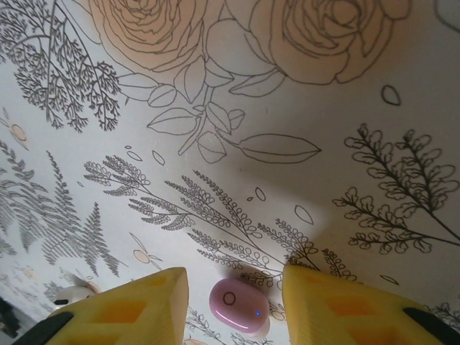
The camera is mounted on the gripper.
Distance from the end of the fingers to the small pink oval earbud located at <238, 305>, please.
Around 0.008 m to the small pink oval earbud located at <238, 305>.
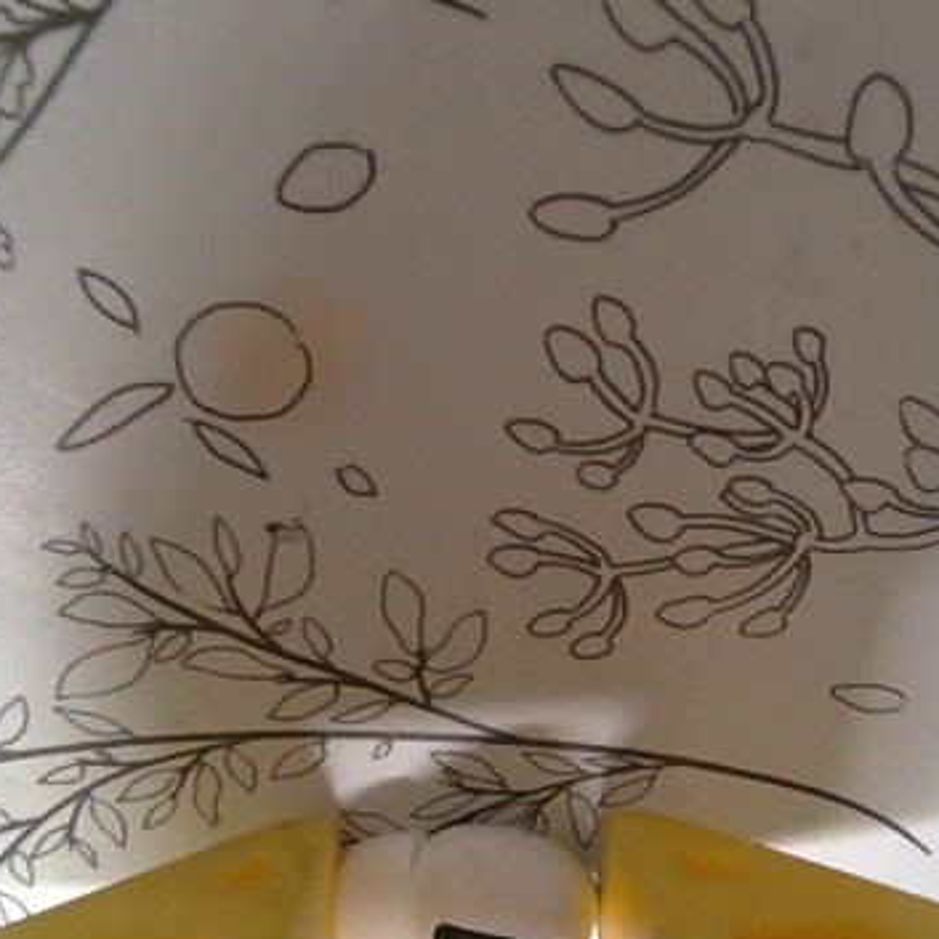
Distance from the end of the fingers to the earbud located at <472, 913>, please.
Around 0.008 m to the earbud located at <472, 913>.
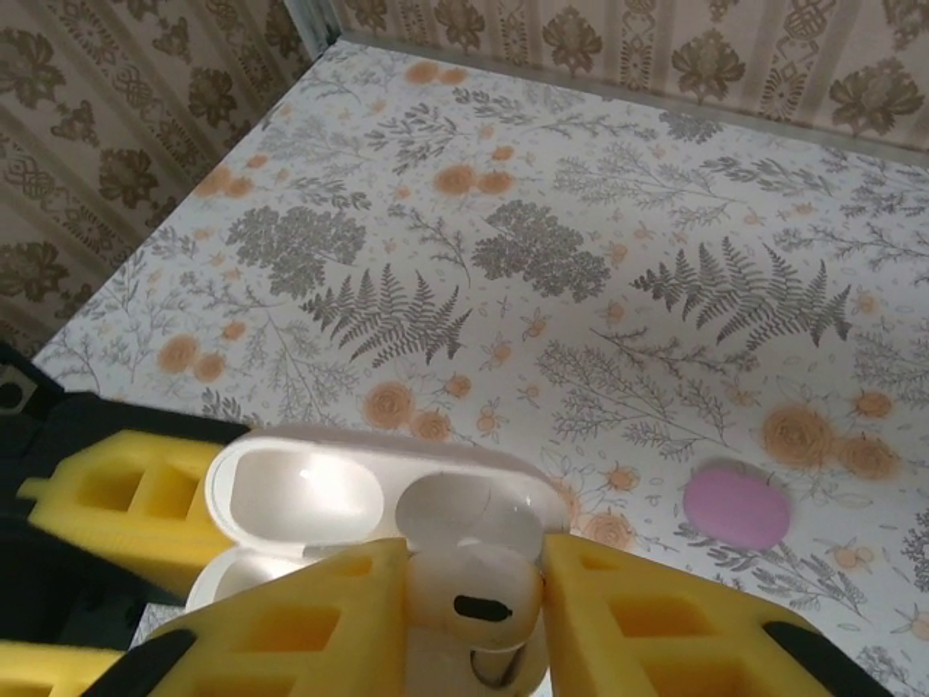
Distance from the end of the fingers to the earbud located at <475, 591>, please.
Around 0.013 m to the earbud located at <475, 591>.
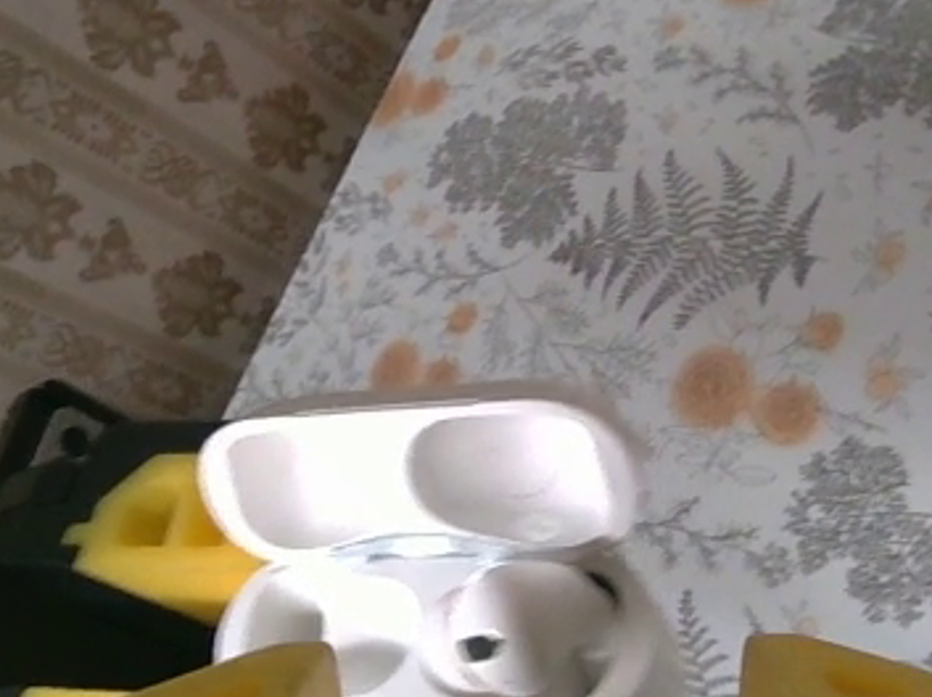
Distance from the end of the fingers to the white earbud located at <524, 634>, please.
Around 0.022 m to the white earbud located at <524, 634>.
